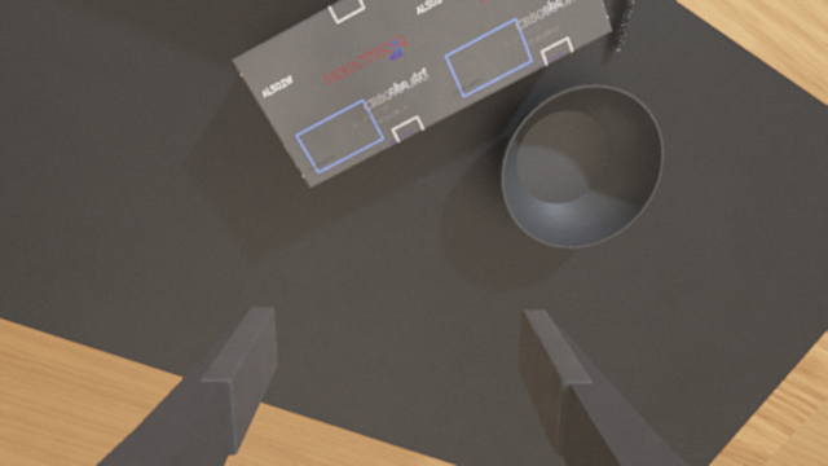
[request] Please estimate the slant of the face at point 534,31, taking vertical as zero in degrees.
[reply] 90
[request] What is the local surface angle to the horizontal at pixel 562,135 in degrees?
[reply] 0
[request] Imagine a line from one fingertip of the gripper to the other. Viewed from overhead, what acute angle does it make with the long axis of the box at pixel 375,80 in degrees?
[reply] 28
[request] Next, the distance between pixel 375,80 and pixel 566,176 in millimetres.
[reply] 140
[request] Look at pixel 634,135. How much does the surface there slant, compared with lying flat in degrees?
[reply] 58
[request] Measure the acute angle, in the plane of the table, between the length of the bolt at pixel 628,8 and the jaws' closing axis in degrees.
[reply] 83
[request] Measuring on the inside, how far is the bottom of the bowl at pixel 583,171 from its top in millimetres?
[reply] 30
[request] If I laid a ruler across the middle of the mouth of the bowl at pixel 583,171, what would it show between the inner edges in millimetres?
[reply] 90
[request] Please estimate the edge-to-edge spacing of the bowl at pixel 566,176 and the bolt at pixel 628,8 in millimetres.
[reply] 27
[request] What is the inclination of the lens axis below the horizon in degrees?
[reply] 67
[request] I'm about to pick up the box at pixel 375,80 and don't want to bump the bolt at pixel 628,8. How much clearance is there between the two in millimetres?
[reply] 24
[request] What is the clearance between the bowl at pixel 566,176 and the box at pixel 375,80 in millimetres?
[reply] 19
